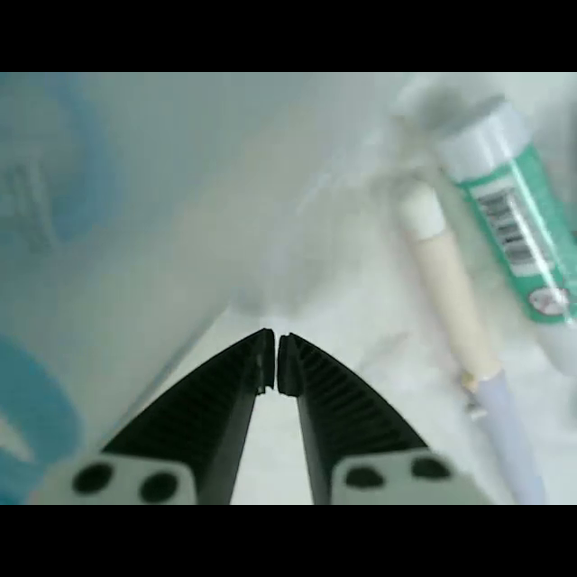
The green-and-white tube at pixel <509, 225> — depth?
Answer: approx. 10.1 centimeters
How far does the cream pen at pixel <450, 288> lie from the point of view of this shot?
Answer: approx. 11.7 centimeters
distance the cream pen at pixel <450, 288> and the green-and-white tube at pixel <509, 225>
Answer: approx. 2.4 centimeters
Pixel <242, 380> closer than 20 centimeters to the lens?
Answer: yes
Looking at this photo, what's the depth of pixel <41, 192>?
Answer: approx. 11.6 centimeters
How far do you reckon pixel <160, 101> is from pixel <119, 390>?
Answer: approx. 9.3 centimeters
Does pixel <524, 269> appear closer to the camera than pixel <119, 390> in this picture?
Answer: yes
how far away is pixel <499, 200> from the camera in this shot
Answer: approx. 9.9 centimeters
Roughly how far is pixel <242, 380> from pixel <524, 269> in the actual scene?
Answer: approx. 7.9 centimeters
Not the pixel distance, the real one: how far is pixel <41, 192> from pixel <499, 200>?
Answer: approx. 12.4 centimeters
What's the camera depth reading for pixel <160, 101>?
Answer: approx. 10.9 centimeters
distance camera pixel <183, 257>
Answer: approx. 12.4 centimeters
